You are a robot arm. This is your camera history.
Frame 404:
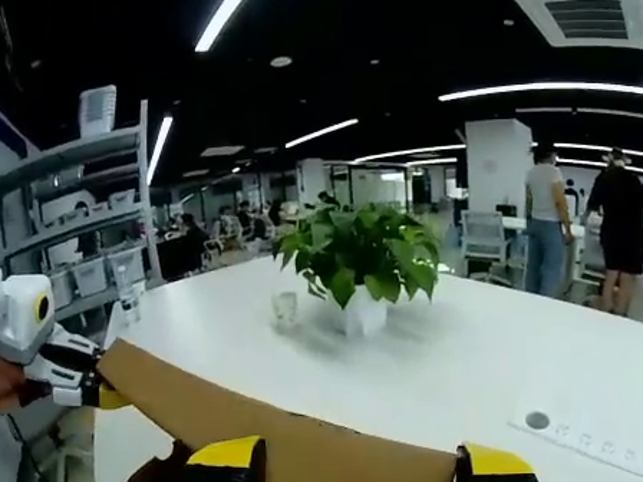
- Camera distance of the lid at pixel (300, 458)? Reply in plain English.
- It's roughly 0.095 m from the lens.
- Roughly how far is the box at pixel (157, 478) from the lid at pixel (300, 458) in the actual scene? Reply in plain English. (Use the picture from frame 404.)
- About 0.269 m.
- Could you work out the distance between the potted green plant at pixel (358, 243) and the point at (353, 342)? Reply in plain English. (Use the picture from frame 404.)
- Best guess: 0.229 m.
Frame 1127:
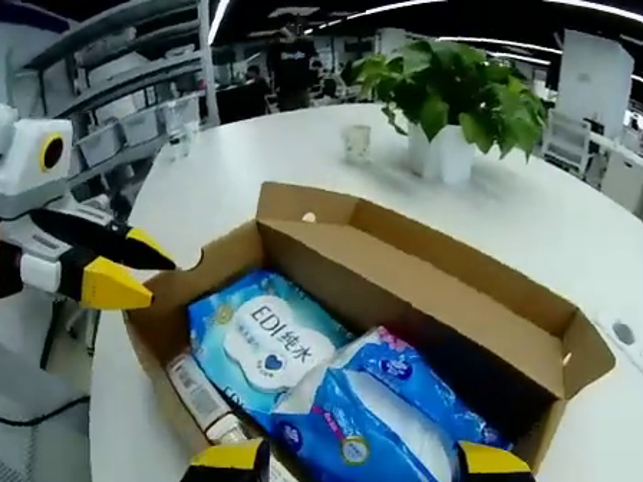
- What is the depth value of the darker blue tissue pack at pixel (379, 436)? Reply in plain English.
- Around 0.130 m.
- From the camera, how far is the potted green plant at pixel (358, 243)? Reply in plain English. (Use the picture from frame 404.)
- The potted green plant at pixel (358, 243) sits about 0.596 m away.
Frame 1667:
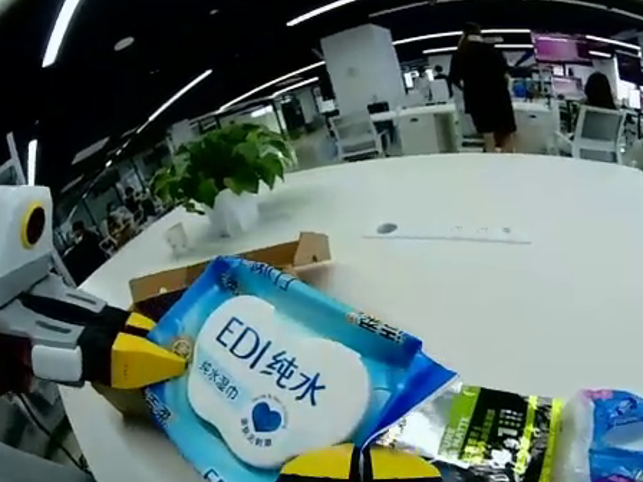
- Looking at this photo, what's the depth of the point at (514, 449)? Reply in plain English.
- 0.147 m or so.
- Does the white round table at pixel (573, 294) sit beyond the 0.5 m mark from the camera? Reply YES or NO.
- NO
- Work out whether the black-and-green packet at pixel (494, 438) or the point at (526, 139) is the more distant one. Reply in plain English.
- the point at (526, 139)
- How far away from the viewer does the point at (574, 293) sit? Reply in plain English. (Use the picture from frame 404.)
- Close to 2.198 m.
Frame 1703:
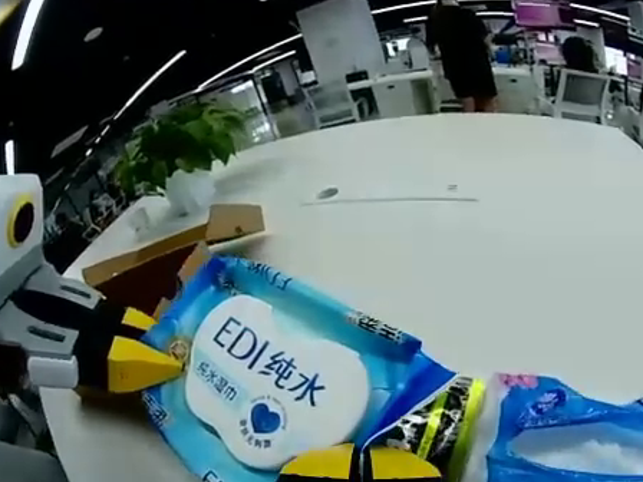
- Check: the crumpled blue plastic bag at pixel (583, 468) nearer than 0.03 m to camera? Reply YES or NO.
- NO
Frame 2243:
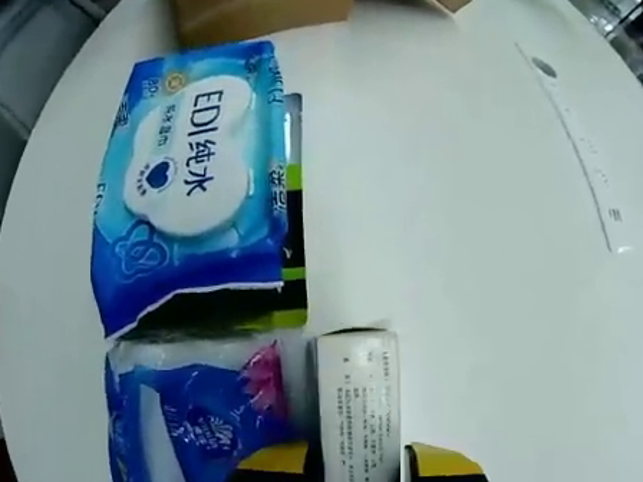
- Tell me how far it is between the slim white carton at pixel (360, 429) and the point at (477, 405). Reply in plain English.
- Around 0.109 m, point to point.
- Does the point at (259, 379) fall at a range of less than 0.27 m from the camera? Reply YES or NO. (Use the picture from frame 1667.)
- YES
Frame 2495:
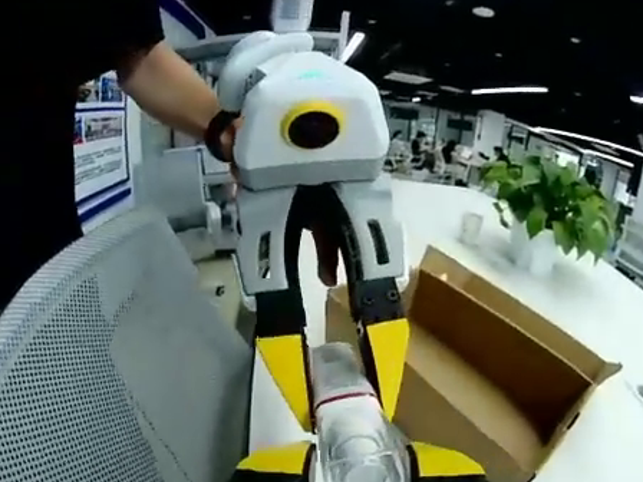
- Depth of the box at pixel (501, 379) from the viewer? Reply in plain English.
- It's about 0.299 m away.
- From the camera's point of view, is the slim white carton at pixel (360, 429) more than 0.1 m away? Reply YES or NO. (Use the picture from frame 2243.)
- NO
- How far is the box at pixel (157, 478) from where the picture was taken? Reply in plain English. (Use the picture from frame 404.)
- About 0.217 m.
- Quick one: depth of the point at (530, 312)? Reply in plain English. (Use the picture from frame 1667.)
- I'd say 0.267 m.
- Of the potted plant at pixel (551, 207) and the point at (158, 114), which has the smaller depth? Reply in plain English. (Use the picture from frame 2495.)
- The point at (158, 114) is closer to the camera.
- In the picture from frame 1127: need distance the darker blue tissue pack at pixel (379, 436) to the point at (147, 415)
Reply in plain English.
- 0.217 m
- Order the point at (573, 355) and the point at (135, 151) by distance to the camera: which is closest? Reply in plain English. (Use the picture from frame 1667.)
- Looks like the point at (573, 355).
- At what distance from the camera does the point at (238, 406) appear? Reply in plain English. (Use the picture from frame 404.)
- 0.126 m, roughly.
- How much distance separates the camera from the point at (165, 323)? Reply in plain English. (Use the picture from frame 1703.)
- Its depth is about 0.167 m.
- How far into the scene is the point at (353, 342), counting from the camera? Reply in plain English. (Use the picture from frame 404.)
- About 0.651 m from the camera.
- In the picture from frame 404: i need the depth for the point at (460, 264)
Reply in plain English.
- About 3.283 m.
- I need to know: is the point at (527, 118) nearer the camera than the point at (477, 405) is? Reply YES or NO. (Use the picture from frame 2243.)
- NO
